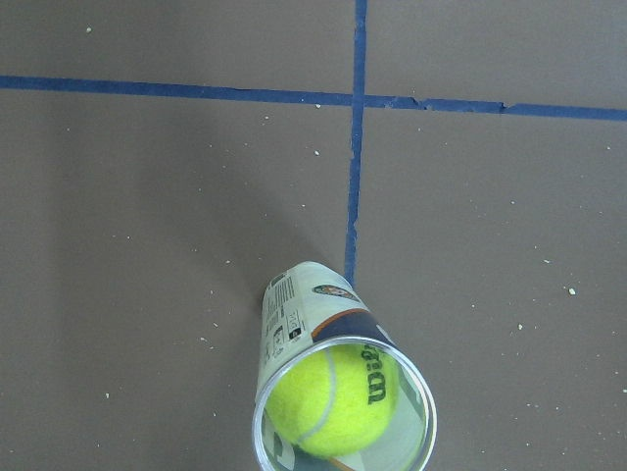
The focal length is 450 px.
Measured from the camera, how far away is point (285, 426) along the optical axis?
0.765 feet

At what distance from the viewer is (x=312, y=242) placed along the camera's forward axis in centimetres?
39.0

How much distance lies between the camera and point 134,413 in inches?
15.52

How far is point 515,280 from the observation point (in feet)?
1.350

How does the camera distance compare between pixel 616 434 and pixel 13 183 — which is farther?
pixel 616 434

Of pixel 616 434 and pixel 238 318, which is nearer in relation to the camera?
pixel 238 318

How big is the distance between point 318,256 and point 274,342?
0.579 ft

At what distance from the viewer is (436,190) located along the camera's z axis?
1.294 ft

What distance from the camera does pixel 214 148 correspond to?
1.225ft

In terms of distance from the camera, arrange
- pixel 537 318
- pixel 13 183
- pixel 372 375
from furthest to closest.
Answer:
1. pixel 537 318
2. pixel 13 183
3. pixel 372 375

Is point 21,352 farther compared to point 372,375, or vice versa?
point 21,352

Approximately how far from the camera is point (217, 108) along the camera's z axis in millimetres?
370

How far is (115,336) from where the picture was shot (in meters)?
0.385

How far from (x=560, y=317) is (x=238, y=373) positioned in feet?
0.980

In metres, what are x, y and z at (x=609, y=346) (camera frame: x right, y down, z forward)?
(0.280, 0.103, 0.429)

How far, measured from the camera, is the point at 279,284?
1.058 feet

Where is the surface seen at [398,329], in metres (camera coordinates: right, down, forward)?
(0.076, 0.082, 0.407)

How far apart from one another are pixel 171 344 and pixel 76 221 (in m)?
0.129

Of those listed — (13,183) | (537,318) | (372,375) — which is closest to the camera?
(372,375)

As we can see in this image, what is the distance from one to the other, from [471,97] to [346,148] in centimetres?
11.6

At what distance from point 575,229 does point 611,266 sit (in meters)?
0.052

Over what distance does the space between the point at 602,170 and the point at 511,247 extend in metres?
0.107

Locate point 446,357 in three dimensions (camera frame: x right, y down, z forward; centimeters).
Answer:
(12.1, 10.9, 41.4)
